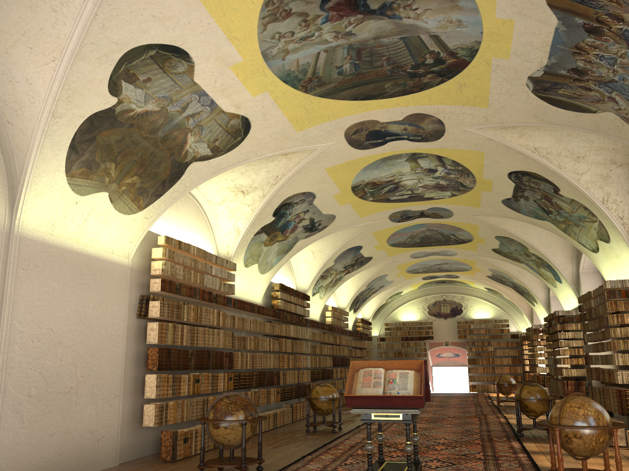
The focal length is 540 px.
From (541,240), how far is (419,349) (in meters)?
19.1

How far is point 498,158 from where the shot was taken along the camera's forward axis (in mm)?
14069

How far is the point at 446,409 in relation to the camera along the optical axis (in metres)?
23.1

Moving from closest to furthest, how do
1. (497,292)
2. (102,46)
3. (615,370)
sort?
(102,46), (615,370), (497,292)

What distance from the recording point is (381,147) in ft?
46.9

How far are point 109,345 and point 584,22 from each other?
999cm

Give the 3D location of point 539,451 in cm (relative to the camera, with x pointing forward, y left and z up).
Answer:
(1202, -497, -452)

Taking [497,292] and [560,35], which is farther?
[497,292]

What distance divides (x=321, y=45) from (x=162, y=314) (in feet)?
21.1

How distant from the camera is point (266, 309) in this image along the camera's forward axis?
1797 centimetres

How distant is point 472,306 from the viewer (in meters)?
38.4

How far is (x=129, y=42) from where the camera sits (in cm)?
825

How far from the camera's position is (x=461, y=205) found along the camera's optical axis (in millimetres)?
19167

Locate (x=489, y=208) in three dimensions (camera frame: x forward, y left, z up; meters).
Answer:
(18.71, -6.00, 1.29)

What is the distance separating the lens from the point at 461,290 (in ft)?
128

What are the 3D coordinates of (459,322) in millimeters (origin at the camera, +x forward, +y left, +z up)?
(37653, -10001, -5256)

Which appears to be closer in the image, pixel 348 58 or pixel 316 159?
pixel 348 58

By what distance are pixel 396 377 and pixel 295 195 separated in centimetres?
813

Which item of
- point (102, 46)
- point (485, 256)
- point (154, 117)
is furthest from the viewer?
point (485, 256)

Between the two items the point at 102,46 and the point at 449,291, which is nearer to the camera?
the point at 102,46

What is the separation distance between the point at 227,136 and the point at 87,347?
16.7 ft

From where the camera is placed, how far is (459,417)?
19308 mm

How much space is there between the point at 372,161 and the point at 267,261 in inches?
210
